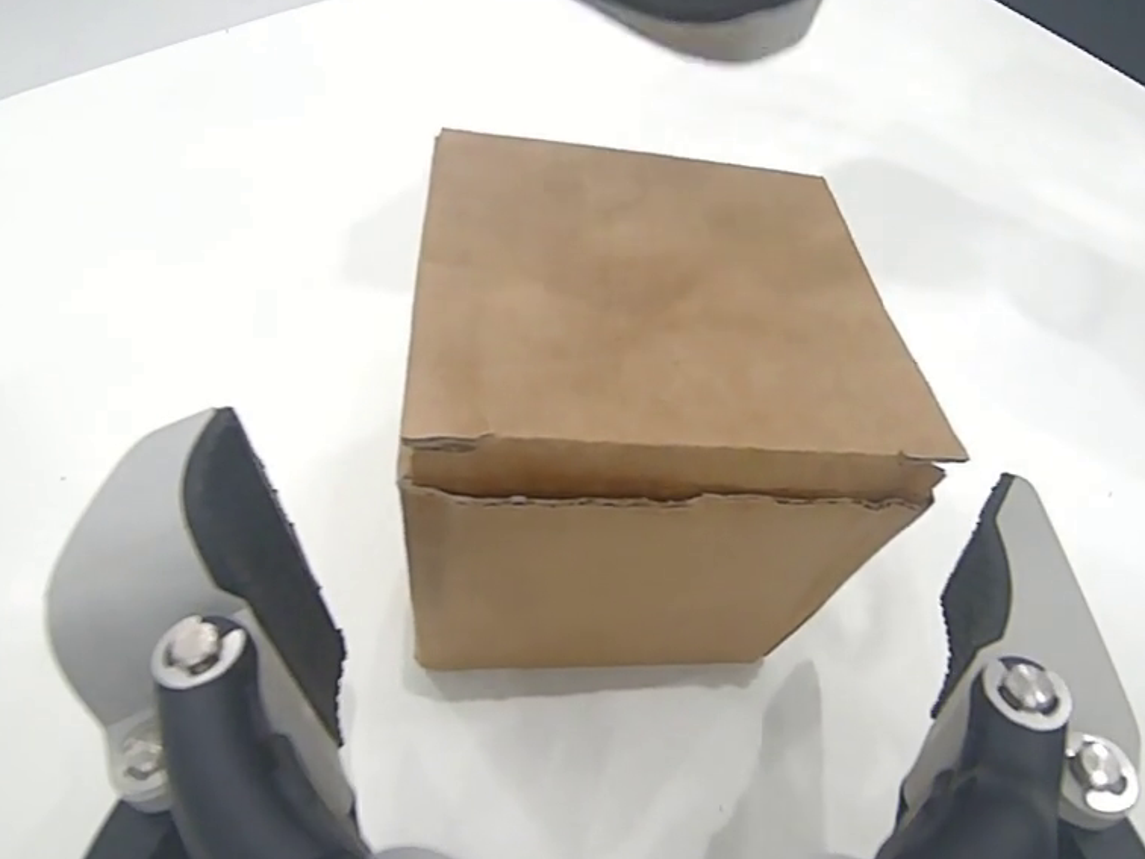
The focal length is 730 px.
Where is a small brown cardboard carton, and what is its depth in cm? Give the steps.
Pixel: (671, 415)
Opposite edges: (404, 395), (963, 454)
Span in pixels = sqrt((963 - 404)^2 + (454 - 395)^2) = 562 px
True span ≈ 8.7 cm
Distance = focal length * true span / span in pixels = 730 * 8.7 / 562 = 11.3 cm
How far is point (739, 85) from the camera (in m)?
0.329
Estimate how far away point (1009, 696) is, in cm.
7.7
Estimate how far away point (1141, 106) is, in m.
0.406
